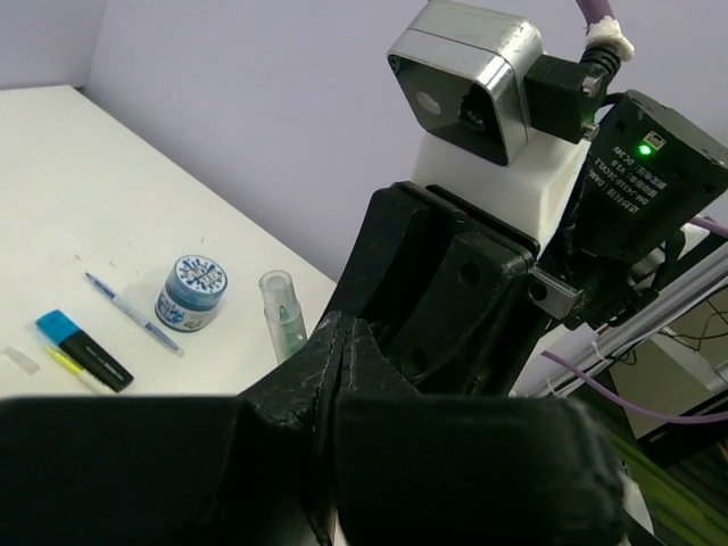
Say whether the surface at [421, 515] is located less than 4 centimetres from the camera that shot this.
Yep
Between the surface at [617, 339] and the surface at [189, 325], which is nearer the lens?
the surface at [189, 325]
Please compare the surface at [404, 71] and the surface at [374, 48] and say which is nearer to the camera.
The surface at [404, 71] is the nearer one.
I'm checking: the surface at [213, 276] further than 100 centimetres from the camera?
Nope
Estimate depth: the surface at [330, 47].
Around 65.8 centimetres.
